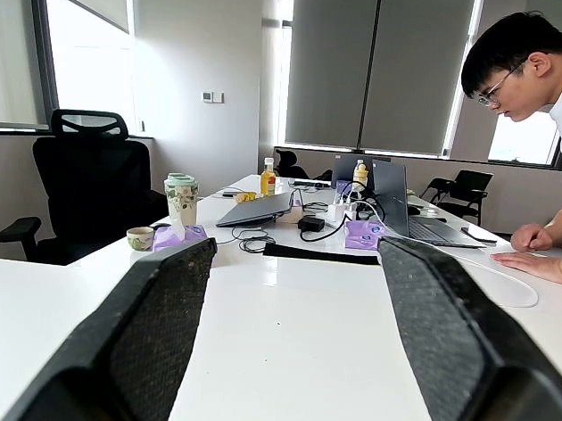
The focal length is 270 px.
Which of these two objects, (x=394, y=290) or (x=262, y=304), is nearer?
(x=394, y=290)

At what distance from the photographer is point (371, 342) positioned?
14.84 inches

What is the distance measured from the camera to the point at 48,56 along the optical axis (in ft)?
5.18

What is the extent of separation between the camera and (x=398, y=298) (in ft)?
0.26

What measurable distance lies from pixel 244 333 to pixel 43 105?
6.259 ft

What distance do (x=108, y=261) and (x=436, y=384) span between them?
644mm

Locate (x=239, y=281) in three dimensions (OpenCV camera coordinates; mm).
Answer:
(-81, 139, 525)

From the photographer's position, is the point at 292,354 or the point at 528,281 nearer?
the point at 292,354

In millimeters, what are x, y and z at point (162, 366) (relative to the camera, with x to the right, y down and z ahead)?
(-28, 37, 63)

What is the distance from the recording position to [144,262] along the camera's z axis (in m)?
0.07

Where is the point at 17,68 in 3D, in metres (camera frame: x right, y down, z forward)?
(-1.331, -0.717, 1.437)

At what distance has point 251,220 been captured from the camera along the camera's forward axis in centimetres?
82.7

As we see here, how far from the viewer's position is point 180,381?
0.236ft

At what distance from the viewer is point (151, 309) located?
61 mm

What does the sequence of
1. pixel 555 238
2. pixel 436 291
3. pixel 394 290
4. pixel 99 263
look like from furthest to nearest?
pixel 555 238, pixel 99 263, pixel 394 290, pixel 436 291

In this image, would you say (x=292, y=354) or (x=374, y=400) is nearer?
(x=374, y=400)

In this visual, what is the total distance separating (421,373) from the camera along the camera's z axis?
66 mm

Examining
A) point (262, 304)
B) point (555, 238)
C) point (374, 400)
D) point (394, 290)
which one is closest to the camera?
point (394, 290)

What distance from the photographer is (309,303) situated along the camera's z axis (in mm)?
465

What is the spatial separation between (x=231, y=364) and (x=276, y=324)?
0.10m

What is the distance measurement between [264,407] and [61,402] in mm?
288

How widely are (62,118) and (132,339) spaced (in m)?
1.80
